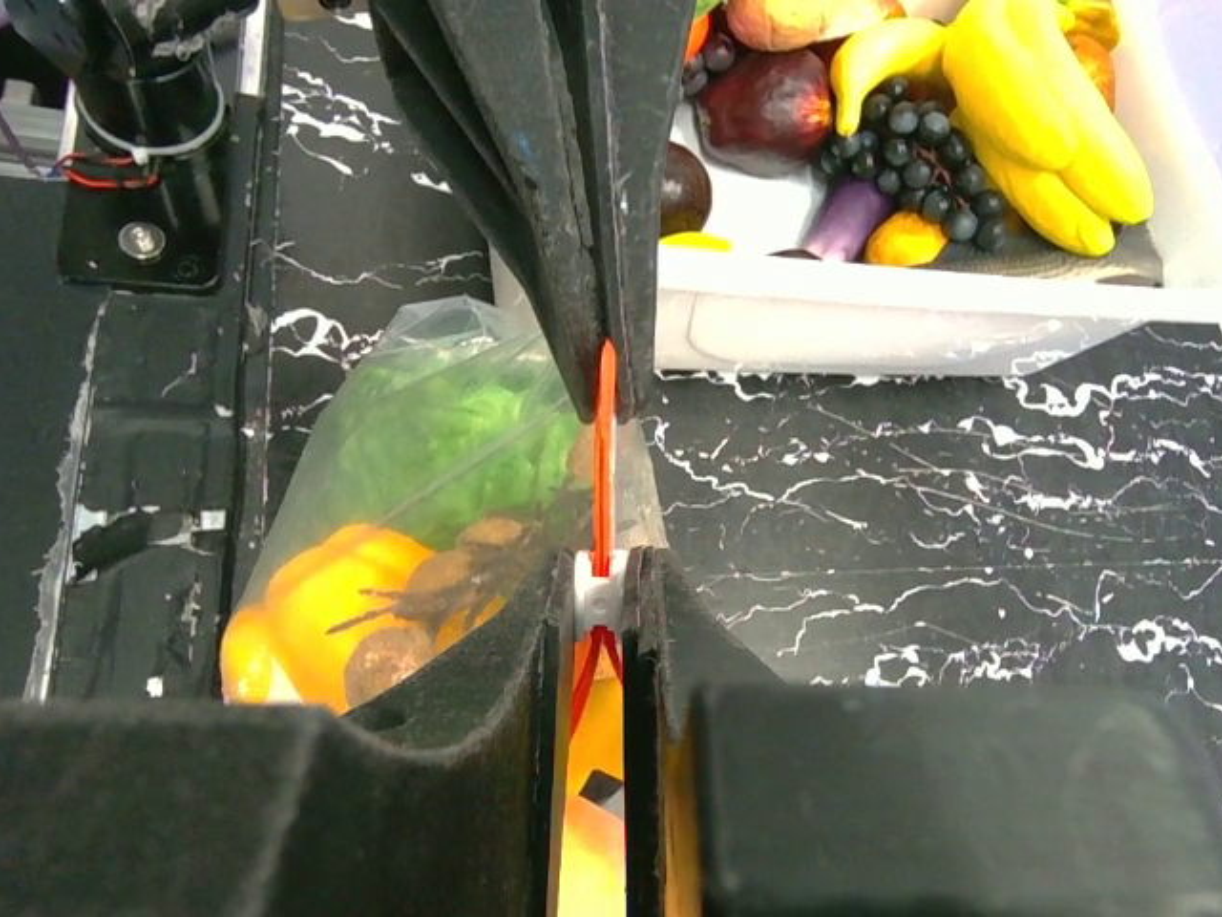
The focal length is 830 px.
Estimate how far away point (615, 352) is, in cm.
13.8
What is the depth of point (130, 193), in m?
0.405
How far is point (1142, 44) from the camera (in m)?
0.496
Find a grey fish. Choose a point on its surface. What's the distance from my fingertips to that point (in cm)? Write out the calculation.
Where the fingertips would meet: at (606, 562), depth ≈ 14.9 cm
Grey fish: at (1030, 258), depth ≈ 48.1 cm
Ahead = object depth − fingertip depth = 48.1 − 14.9 = 33.2 cm
Right of the fingertips ≈ 22.9 cm
Down from the fingertips ≈ -13.9 cm
Straight-line distance = √(ahead² + right² + down²) = √(33.2² + 22.9² + (-13.9)²) = 42.7 cm
